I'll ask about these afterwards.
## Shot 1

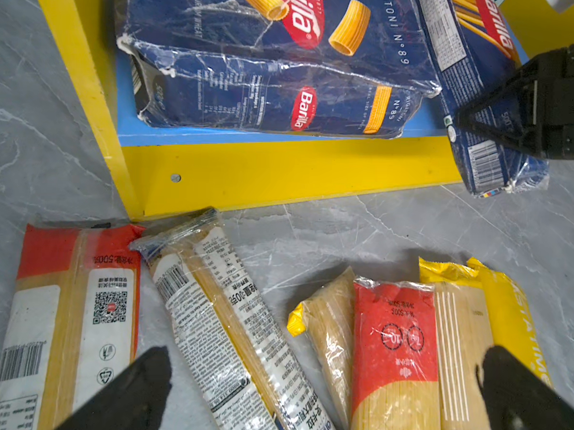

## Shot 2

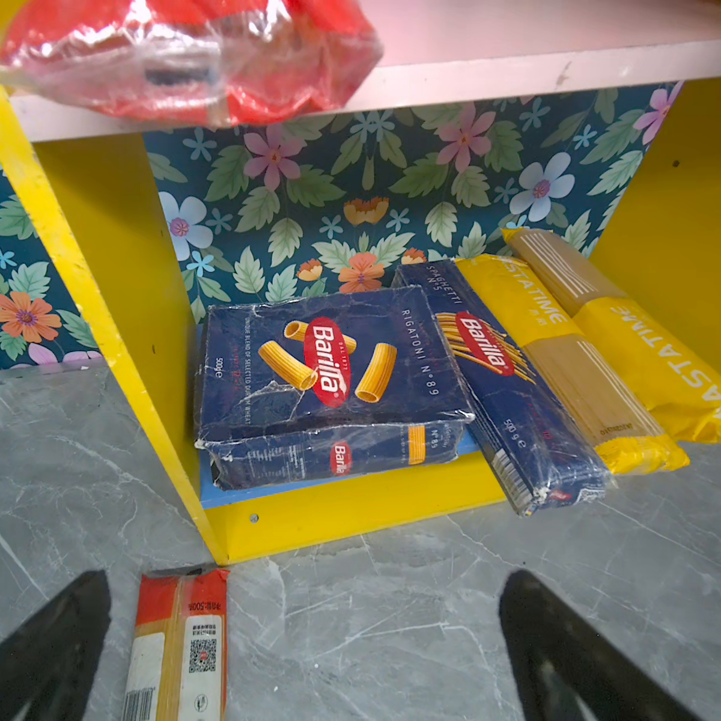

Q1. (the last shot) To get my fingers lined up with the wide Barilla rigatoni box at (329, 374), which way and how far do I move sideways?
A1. Probably 2.0 centimetres to the right.

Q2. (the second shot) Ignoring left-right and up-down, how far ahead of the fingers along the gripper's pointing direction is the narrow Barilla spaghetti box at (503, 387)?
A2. Looks like 22.1 centimetres.

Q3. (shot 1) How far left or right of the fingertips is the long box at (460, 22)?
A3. 11.5 centimetres to the right or so.

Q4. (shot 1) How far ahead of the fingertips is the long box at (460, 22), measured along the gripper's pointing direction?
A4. Around 23.6 centimetres to go.

